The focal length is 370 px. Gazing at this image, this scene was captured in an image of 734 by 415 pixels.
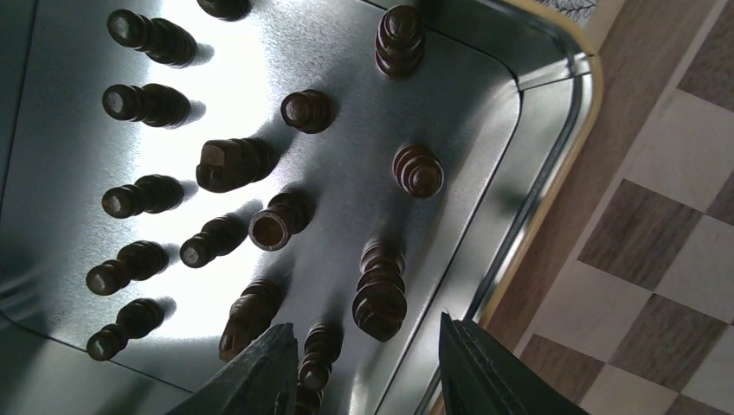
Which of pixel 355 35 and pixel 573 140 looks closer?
pixel 573 140

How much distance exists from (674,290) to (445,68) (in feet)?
0.37

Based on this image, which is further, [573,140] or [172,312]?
[172,312]

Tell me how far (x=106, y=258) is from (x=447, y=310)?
5.77 inches

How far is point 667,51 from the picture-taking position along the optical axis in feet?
0.37

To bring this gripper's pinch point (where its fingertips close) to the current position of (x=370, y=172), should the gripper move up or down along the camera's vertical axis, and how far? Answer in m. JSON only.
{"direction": "up", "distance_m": 0.049}

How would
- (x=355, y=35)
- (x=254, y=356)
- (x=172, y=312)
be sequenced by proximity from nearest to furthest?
(x=254, y=356)
(x=355, y=35)
(x=172, y=312)

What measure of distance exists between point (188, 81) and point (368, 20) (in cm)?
7.2

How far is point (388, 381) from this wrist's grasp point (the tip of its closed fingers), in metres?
0.08

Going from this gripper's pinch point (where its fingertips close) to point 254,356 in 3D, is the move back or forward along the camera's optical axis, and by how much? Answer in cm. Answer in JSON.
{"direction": "back", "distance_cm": 2.3}

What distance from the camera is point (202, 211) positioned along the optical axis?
0.497 feet

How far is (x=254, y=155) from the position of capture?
5.09 inches

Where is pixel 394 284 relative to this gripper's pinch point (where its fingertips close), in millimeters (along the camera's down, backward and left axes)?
(-12, -17, -6)

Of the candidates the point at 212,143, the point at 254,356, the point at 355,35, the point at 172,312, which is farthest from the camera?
the point at 172,312

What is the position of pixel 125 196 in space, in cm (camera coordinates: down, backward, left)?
(-0.5, -12.6, 8.3)

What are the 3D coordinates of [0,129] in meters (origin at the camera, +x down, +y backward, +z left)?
(-0.033, -0.148, 0.148)

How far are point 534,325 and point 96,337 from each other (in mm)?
162

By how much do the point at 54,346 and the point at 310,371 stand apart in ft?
0.41

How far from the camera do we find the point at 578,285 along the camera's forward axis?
13.0cm

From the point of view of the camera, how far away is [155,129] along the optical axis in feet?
0.48

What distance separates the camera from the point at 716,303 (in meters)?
0.13

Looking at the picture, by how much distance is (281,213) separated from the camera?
0.12 m

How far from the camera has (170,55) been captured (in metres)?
0.13

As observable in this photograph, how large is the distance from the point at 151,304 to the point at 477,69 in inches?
6.48

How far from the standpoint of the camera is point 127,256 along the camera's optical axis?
144 mm

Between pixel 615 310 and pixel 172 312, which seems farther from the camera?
pixel 172 312

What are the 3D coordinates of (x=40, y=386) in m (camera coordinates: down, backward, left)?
(0.083, -0.174, 0.155)
